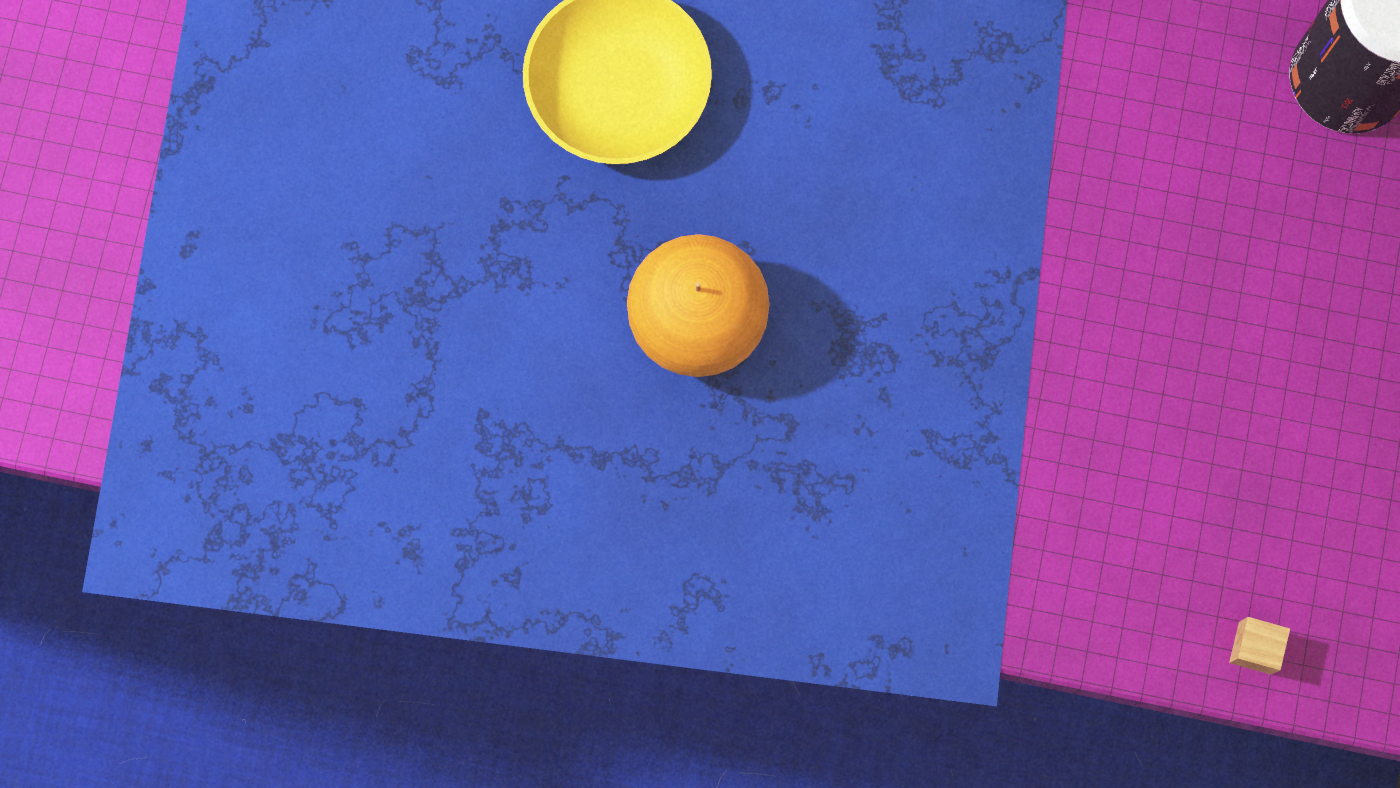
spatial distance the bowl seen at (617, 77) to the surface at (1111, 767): 89 centimetres
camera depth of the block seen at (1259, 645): 129 centimetres
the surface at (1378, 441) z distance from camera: 133 centimetres
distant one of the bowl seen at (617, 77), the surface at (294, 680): The surface at (294, 680)
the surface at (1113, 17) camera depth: 138 centimetres
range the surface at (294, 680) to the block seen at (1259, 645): 98 centimetres
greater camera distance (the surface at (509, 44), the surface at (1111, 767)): The surface at (1111, 767)
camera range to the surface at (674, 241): 130 centimetres
